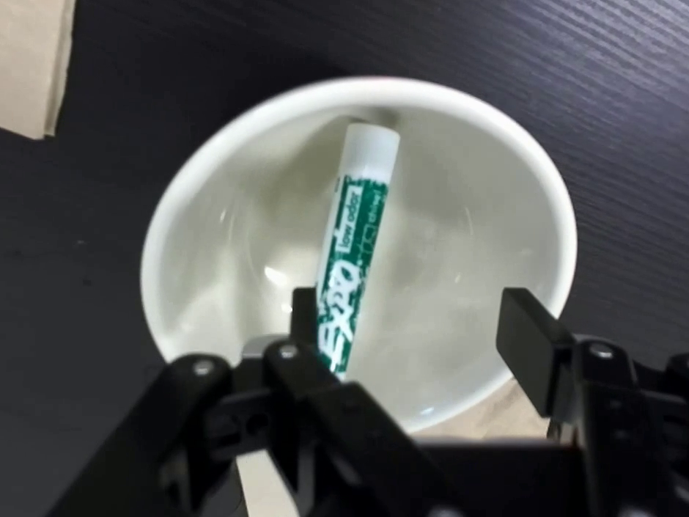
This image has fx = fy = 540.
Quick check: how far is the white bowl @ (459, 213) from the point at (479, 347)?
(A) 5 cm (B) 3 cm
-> (A) 5 cm
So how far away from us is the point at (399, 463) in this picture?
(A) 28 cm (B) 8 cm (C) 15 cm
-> (B) 8 cm
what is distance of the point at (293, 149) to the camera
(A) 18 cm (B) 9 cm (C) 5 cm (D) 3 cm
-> (A) 18 cm
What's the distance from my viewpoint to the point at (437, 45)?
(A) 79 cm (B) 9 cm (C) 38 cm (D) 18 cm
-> (D) 18 cm
